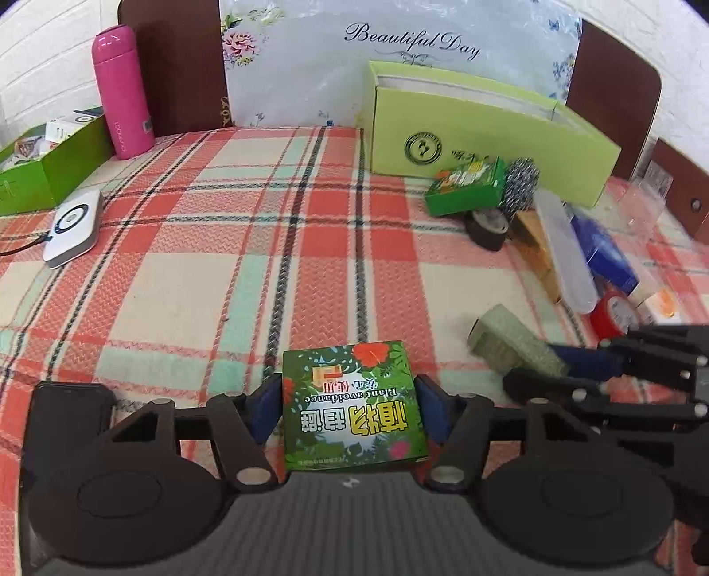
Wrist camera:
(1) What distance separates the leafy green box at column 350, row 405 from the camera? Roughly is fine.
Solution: approx. 13 cm
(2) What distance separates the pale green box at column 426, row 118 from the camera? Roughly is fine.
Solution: approx. 25 cm
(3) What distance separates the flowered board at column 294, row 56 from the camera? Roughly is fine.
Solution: approx. 32 cm
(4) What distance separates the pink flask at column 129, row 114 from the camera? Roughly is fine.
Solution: approx. 31 cm
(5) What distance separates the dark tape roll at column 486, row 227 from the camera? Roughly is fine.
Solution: approx. 23 cm
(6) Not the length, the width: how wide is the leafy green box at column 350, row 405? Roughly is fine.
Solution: approx. 6 cm
